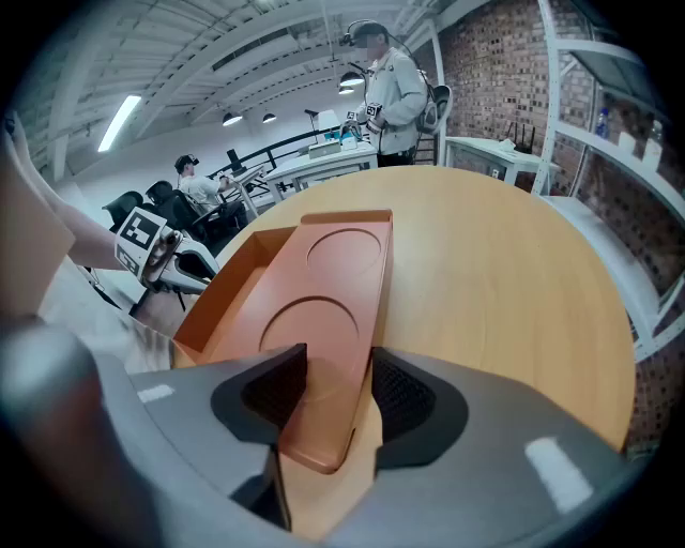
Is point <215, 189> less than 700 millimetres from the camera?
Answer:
nope
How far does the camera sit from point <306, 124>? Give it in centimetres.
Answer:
That's 283 centimetres.
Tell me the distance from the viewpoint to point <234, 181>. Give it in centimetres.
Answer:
That's 192 centimetres.
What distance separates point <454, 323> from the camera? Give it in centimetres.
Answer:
17 centimetres, roughly.
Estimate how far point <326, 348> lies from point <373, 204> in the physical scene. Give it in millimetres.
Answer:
About 389 millimetres.
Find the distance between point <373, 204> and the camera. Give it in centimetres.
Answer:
Roughly 41 centimetres from the viewpoint.
